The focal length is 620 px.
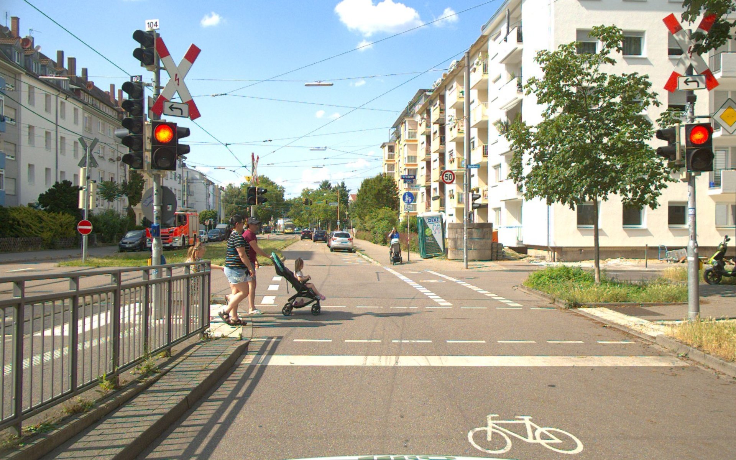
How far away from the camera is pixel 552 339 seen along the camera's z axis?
330 inches

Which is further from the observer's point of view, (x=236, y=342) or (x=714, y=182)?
(x=714, y=182)

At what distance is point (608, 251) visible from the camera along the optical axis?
31.8 m

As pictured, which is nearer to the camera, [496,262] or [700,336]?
[700,336]

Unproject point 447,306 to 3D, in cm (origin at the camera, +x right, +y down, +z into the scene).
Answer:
(147, 153, 1241)

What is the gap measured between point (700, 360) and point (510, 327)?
297 cm

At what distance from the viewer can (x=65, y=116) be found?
60205 mm

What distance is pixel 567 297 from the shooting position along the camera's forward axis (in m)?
12.5

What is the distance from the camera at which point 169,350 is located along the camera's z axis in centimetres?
657

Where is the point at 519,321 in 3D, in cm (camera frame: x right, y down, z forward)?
(241, 150, 1022)

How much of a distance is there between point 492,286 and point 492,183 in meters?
26.4

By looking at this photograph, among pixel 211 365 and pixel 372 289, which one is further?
pixel 372 289

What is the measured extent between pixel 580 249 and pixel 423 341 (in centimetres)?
2535

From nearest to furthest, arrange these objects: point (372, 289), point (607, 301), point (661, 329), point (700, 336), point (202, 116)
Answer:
point (700, 336)
point (661, 329)
point (202, 116)
point (607, 301)
point (372, 289)

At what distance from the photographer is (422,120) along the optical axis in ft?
237

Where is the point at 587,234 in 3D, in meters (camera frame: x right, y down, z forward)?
(10.80, 0.37, 31.38)

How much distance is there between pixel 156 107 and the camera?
10014 mm

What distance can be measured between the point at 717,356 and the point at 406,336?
3791 mm

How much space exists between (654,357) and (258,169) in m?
21.7

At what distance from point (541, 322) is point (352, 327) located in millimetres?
3173

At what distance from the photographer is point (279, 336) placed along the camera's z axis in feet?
28.4

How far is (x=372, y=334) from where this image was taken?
8.86 metres

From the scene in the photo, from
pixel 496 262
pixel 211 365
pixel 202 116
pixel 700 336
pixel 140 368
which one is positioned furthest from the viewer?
pixel 496 262
